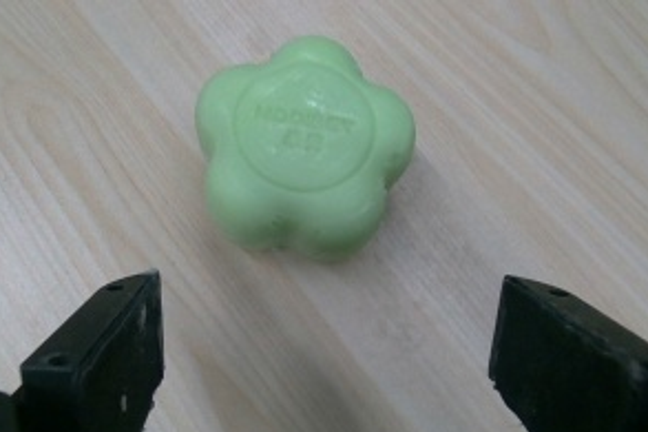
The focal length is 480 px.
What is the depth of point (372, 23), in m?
0.181
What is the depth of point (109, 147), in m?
0.167
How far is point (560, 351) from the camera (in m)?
0.077
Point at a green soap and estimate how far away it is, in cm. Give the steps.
Position in the image: (306, 129)
Opposite edges: (306, 38), (306, 253)
Apparent size = 253 − 38 = 215 px
Actual size ≈ 6.4 cm
Distance from the camera = focal length × actual size / apparent size = 480 × 6.4 / 215 = 14.3 cm
